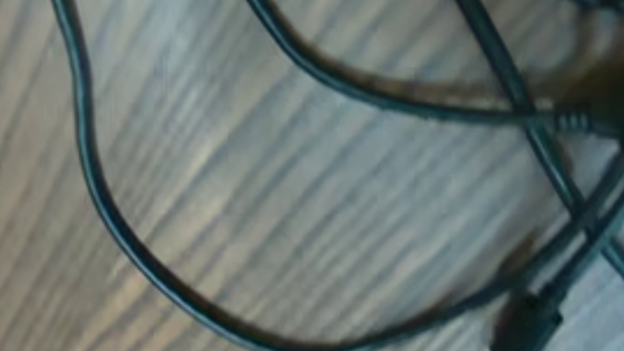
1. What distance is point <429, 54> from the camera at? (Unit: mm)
approximately 197 millimeters
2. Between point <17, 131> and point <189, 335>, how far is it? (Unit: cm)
approximately 8.5 centimeters
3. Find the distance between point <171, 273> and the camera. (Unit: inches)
approximately 9.2 inches
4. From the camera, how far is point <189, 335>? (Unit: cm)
approximately 24.1 centimeters
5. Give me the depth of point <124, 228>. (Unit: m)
approximately 0.227 meters
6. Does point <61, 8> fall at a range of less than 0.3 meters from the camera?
yes
